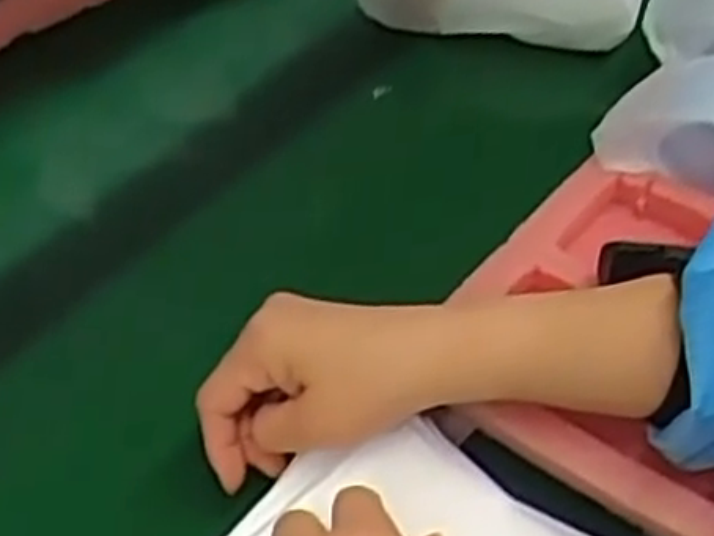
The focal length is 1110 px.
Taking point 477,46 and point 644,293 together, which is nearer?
point 644,293

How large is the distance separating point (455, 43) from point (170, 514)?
38.7cm

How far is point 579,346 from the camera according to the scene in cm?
47.0

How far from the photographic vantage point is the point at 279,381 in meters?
0.470

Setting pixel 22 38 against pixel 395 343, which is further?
pixel 22 38

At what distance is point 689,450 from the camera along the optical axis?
0.474 m

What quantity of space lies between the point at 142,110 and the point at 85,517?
15.57 inches

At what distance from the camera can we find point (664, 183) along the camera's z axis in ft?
1.996

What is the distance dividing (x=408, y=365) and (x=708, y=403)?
0.389 feet

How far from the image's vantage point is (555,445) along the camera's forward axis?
0.491 metres

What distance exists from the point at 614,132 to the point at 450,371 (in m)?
0.212

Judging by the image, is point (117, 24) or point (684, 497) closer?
point (684, 497)

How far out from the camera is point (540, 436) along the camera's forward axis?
19.37 inches

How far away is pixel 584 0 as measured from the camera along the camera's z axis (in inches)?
28.97

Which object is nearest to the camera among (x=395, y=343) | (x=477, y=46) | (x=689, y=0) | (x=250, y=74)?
(x=395, y=343)

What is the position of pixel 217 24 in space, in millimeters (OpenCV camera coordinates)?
(-102, -178, 818)

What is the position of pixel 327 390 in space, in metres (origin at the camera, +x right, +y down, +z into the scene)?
(-0.012, 0.051, 0.460)

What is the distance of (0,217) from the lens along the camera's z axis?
2.628ft

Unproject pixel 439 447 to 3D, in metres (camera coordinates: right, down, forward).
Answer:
(0.036, 0.079, 0.488)

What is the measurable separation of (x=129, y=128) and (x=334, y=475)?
1.376 feet

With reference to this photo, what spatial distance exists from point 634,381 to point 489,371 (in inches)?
2.38

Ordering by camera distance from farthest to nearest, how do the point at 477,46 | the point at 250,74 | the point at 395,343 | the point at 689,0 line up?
1. the point at 250,74
2. the point at 477,46
3. the point at 689,0
4. the point at 395,343

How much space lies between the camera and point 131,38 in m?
0.793
